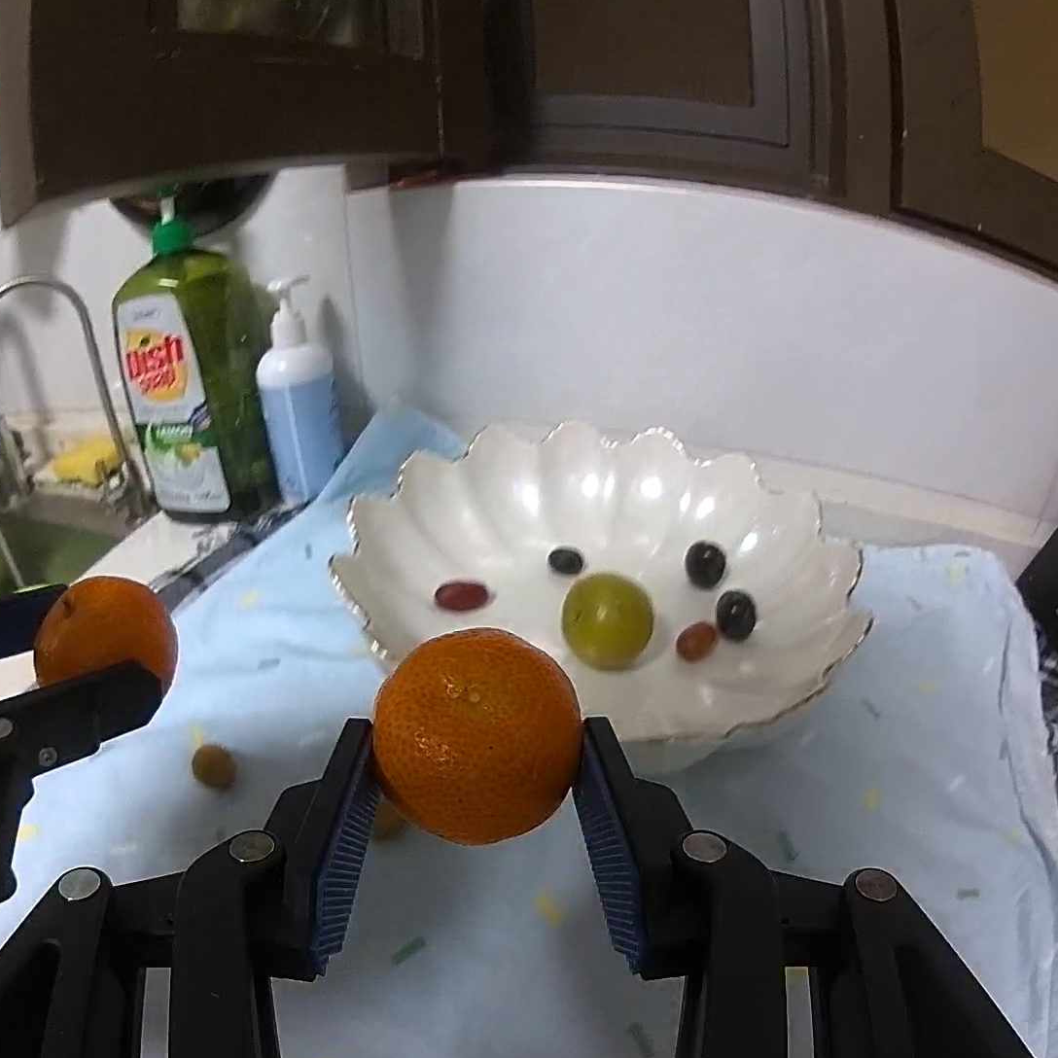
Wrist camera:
> From the camera's perspective, is 'to the right of the green fruit @ [605, 619]' a wrong description of where the green dish soap bottle @ [189, 316] is?
Yes.
> Would pushing the green dish soap bottle @ [189, 316] to the right, as seen from the camera, move it toward the green fruit @ [605, 619]?
Yes.
> Which one could be packed into the other's tight-fitting case, the green fruit @ [605, 619] or the green dish soap bottle @ [189, 316]?
The green fruit.
